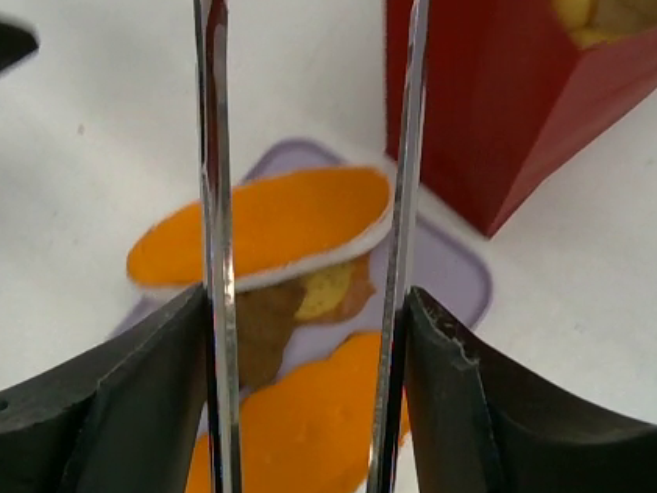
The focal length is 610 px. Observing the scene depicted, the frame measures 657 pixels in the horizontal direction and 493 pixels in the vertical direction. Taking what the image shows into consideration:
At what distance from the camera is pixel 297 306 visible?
1.465 ft

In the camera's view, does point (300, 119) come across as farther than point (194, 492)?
Yes

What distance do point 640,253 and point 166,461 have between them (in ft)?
1.49

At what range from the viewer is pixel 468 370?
0.09 m

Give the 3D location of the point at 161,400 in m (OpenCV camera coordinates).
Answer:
(-0.028, 0.026, 0.105)

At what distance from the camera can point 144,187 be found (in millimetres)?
528

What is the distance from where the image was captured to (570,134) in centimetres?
34.3

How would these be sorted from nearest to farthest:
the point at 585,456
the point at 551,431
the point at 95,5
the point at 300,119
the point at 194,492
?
the point at 585,456 → the point at 551,431 → the point at 194,492 → the point at 300,119 → the point at 95,5

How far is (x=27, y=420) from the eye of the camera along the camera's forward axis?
0.223 feet

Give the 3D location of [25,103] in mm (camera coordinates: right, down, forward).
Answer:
(-282, -133, 563)

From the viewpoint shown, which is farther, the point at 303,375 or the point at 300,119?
the point at 300,119

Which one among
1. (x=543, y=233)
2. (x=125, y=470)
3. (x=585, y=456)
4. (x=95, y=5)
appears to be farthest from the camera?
(x=95, y=5)

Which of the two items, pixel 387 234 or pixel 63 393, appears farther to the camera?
pixel 387 234

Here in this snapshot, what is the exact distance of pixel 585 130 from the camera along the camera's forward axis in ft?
1.17

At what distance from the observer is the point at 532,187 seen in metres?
0.46

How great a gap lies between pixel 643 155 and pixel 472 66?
0.845 ft

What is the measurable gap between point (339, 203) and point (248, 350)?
0.12 metres

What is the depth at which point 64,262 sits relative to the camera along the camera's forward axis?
0.52 meters

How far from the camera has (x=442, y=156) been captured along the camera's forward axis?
1.397ft

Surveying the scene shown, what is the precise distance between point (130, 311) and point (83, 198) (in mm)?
112

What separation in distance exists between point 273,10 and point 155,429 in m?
0.52

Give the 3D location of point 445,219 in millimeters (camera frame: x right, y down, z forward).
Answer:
(94, -22, 492)

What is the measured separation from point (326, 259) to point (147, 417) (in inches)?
13.15
